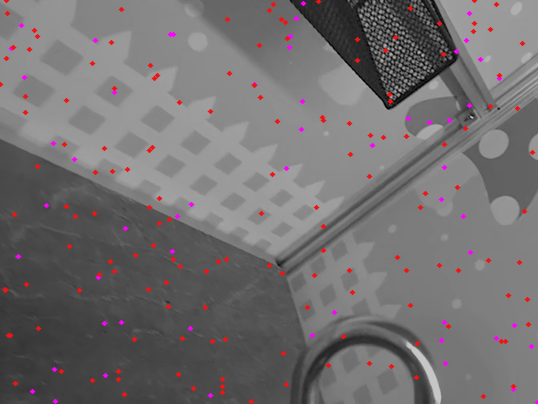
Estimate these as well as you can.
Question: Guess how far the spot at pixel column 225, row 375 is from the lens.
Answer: 61.5 cm

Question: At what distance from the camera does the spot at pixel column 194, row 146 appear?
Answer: 71.1 cm

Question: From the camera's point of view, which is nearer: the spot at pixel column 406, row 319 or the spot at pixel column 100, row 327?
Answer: the spot at pixel column 100, row 327

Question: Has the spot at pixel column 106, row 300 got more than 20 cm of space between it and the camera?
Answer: yes

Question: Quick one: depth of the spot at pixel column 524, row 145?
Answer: 71.8 cm

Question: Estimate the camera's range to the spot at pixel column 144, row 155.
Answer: 70.2 cm

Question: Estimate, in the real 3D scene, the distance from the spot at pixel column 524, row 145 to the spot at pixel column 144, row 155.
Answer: 55.0 cm

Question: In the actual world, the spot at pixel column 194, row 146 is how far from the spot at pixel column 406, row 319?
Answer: 39.5 cm

